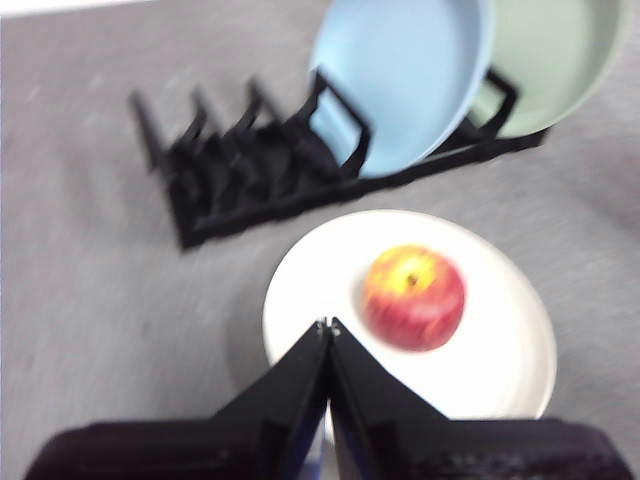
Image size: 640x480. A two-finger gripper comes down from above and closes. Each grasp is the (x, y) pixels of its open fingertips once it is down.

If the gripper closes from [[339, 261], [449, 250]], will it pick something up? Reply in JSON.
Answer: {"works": false, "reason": "slips"}

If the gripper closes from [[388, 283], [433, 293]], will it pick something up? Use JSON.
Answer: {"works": false, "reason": "too_narrow"}

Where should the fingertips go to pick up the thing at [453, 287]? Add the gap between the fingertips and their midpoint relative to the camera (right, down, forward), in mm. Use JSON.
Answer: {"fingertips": [[351, 278], [471, 328]], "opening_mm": 90, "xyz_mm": [59, 44, 324]}

